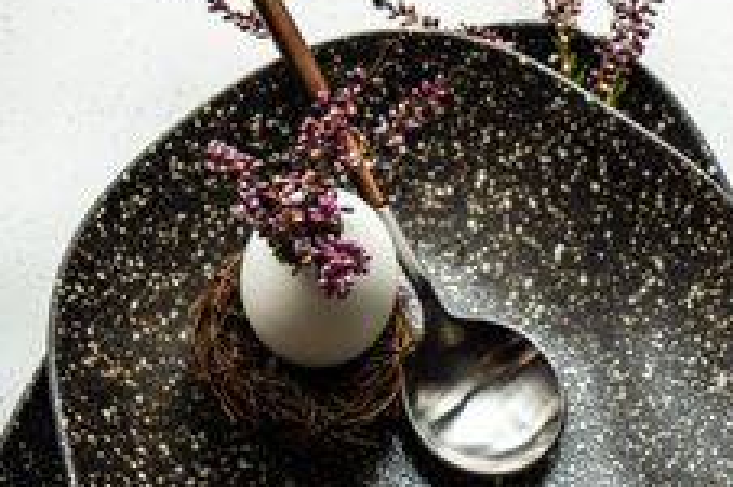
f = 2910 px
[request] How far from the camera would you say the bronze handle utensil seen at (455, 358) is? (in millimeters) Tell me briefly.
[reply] Approximately 840 millimetres.
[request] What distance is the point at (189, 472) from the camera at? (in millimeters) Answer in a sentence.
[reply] I'd estimate 830 millimetres.
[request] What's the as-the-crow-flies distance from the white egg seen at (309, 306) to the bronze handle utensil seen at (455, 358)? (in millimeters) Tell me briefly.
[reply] Around 66 millimetres.
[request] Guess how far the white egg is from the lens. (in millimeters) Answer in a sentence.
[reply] It's 789 millimetres away.
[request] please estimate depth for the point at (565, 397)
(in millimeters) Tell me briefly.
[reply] Close to 849 millimetres.
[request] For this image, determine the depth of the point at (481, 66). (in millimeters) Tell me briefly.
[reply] Estimated at 847 millimetres.
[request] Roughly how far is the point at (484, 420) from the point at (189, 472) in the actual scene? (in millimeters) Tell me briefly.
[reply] About 86 millimetres.
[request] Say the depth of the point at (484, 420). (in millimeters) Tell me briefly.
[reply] Somewhere near 840 millimetres.
